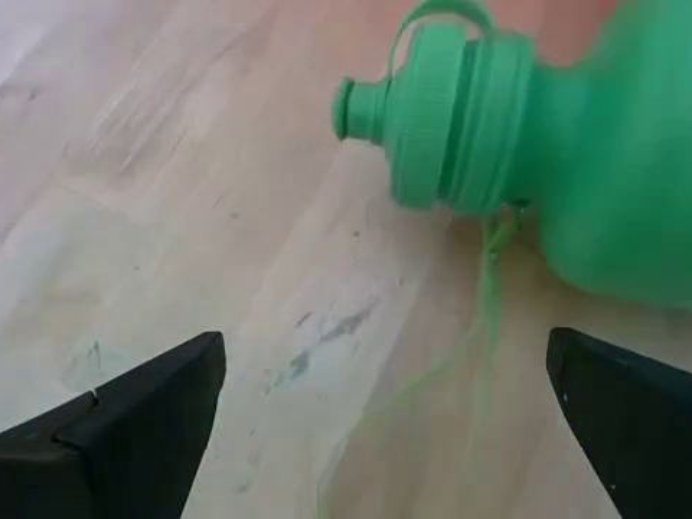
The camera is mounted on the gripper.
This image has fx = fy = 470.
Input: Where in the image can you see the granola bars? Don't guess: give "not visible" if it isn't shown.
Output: not visible
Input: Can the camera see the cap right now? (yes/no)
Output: yes
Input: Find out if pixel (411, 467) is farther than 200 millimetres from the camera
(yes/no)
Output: no
